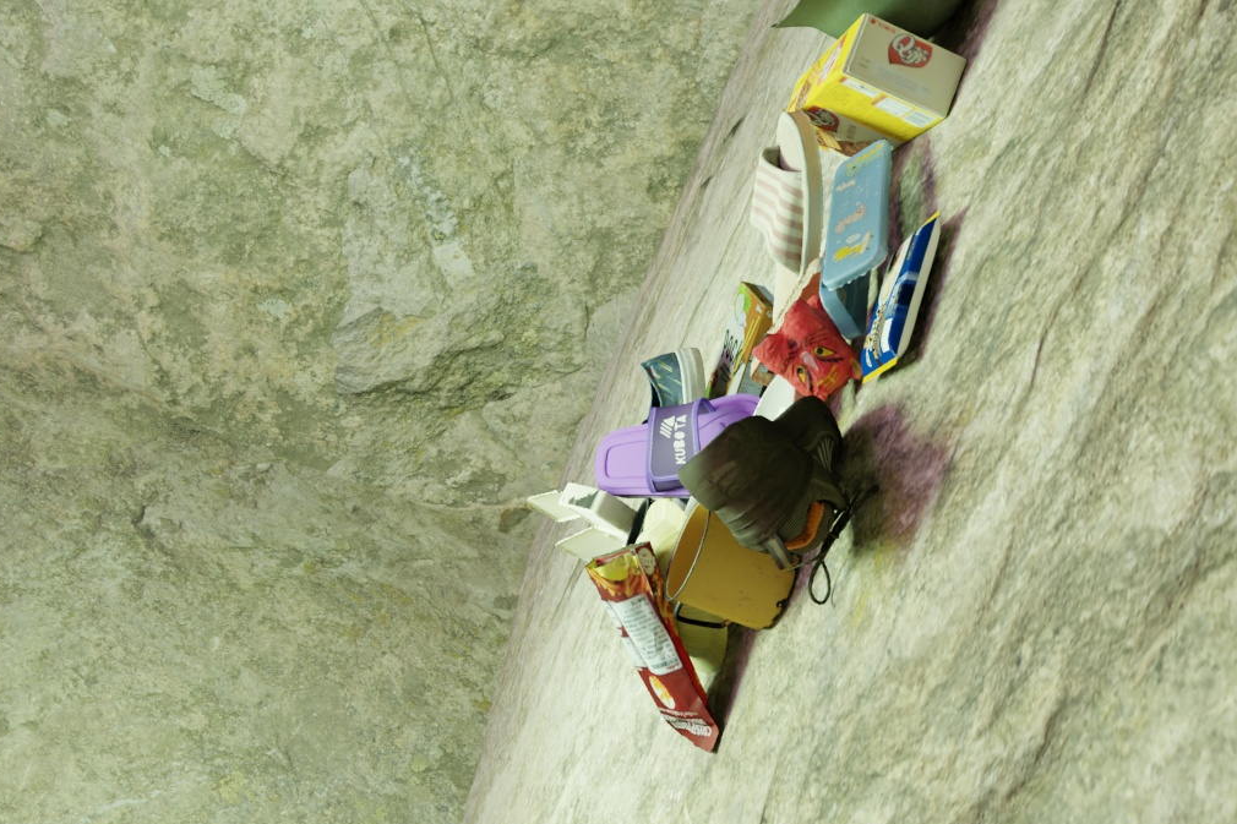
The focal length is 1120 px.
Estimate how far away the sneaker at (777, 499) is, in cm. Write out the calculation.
Edges: (686, 462), (828, 600)
Actual size parallel to the image plane ≈ 15.8 cm
Size in pixels = √((828 - 686)² + (600 - 462)²) = 198 px
Distance = focal length × actual size / size in pixels = 1120 × 15.8 / 198 = 89.4 cm
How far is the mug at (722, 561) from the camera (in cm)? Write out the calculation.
Edges: (675, 548), (790, 597)
Actual size parallel to the image plane ≈ 11.4 cm
Size in pixels = √((790 - 675)² + (597 - 548)²) = 125 px
Distance = focal length × actual size / size in pixels = 1120 × 11.4 / 125 = 102.1 cm
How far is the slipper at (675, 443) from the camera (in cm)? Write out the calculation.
Edges: (599, 444), (754, 414)
Actual size parallel to the image plane ≈ 17.9 cm
Size in pixels = √((754 - 599)² + (444 - 414)²) = 158 px
Distance = focal length × actual size / size in pixels = 1120 × 17.9 / 158 = 126.9 cm
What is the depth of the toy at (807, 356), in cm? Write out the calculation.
Edges: (784, 315), (857, 378)
Actual size parallel to the image plane ≈ 9.0 cm
Size in pixels = √((857 - 784)² + (378 - 315)²) = 96 px
Distance = focal length × actual size / size in pixels = 1120 × 9.0 / 96 = 105.0 cm
